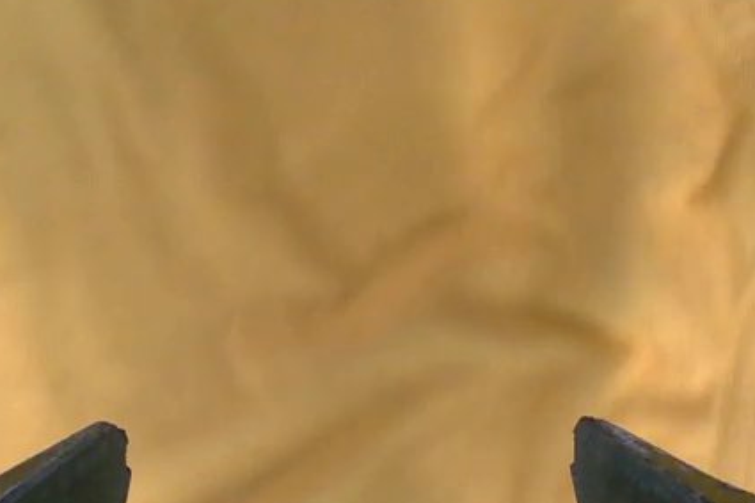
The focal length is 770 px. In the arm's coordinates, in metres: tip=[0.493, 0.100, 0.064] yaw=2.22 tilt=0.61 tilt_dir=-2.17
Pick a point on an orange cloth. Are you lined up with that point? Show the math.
Orange cloth: at (336, 198)
Going straight down, the gripper lands at: (388, 364)
Error right in the image ≈ -0.013 m
Error up in the image ≈ 0.041 m
Image right, in the arm's axes = (cos(yaw), sin(yaw)) = (cos(2.22), sin(2.22)) = (-0.605, 0.797)
Image up, in the arm's axes = (-sin(yaw), cos(yaw)) = (-0.797, -0.605)
Move = error right * image right + error up * image up = -0.013 * (-0.605, 0.797) + 0.041 * (-0.797, -0.605) = (-0.025, -0.035) m
New position = tip + move = (0.493, 0.100) + (-0.025, -0.035) = (0.468, 0.065) m
Distance to move = sqrt((-0.025)^2 + (-0.035)^2) = 0.043 m
Lined up (within 0.02 m)? 0.043 >= 0.02, so no
